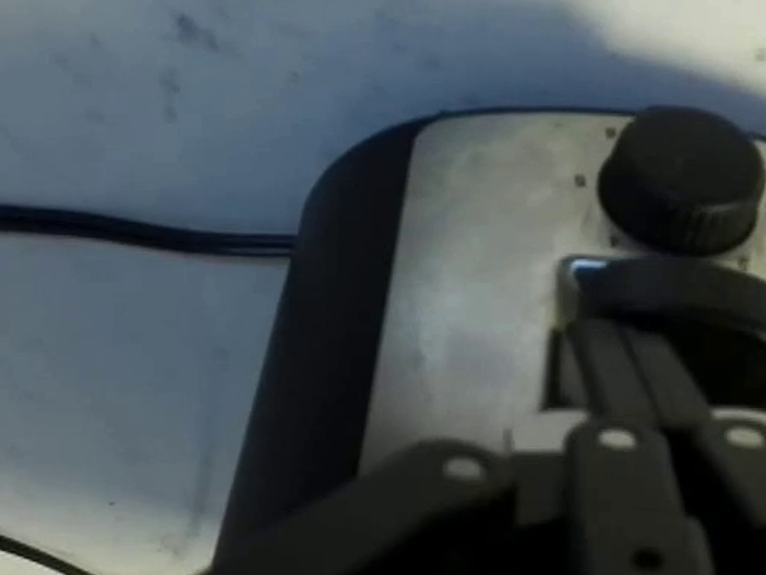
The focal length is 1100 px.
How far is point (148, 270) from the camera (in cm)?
29.8
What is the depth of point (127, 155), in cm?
26.5
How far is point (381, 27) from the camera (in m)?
0.23
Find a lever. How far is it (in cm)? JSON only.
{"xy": [735, 298], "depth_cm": 17.7}
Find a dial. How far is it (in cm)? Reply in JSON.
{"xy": [683, 178], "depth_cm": 19.2}
